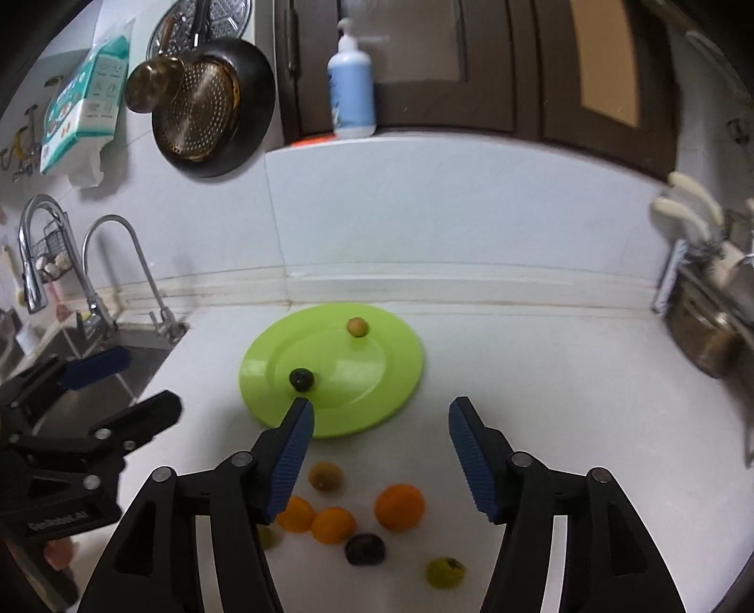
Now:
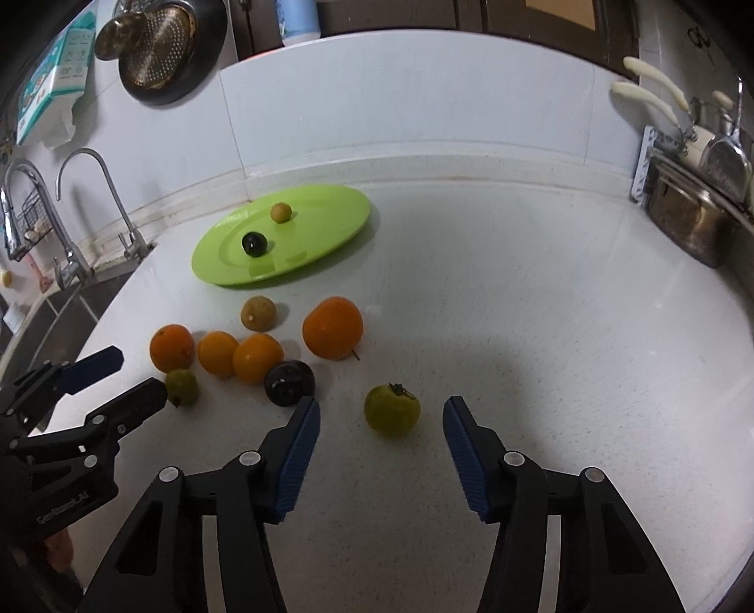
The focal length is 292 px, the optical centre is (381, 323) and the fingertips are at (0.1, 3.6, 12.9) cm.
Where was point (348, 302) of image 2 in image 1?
[412, 492]
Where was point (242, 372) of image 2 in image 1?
[322, 538]
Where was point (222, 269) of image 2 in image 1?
[265, 391]
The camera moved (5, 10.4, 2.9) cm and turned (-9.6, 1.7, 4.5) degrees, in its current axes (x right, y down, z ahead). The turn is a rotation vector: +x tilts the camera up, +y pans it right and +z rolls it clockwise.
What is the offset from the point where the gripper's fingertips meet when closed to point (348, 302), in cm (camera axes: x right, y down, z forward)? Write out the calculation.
In image 1: (412, 492)
Lens distortion: too large to triangulate
Depth ≈ 18.1 cm
Right of the camera = (x - centre x) * depth / focal length = (348 - 381) * 18.1 / 292 = -2.0 cm
Down from the camera = (y - centre y) * depth / focal length = (302 - 323) * 18.1 / 292 = -1.3 cm
From the fingertips = (right, down, depth) - fingertips = (-2.0, -1.3, 18.1) - (0.1, 3.6, 12.9) = (-2.1, -4.9, 5.2) cm
Is that point where the fingertips would close? no
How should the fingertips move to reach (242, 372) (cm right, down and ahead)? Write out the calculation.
In image 1: (322, 538)
Lens distortion: too large to triangulate
Depth ≈ 16.8 cm
Right of the camera ≈ -8.8 cm
Down from the camera ≈ 3.1 cm
From the fingertips = (right, down, depth) - fingertips = (-8.8, 3.1, 16.8) - (0.1, 3.6, 12.9) = (-8.9, -0.5, 3.9) cm
Is that point where the fingertips would close? no
